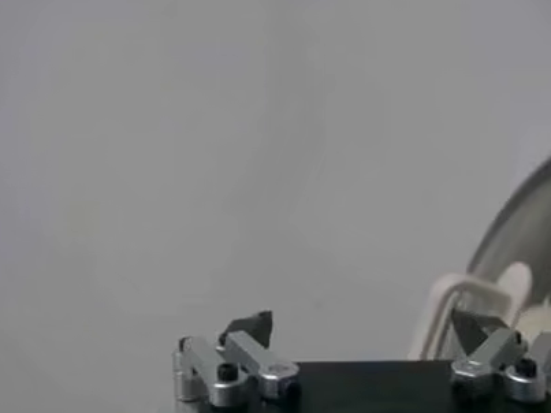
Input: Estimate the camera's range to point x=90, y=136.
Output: 61.4 centimetres.
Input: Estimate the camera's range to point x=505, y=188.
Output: 54.7 centimetres.
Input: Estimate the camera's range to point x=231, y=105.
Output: 59.3 centimetres.
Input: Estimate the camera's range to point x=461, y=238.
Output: 55.4 centimetres.
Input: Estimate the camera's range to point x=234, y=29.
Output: 59.1 centimetres.
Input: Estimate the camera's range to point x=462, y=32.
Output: 55.5 centimetres.
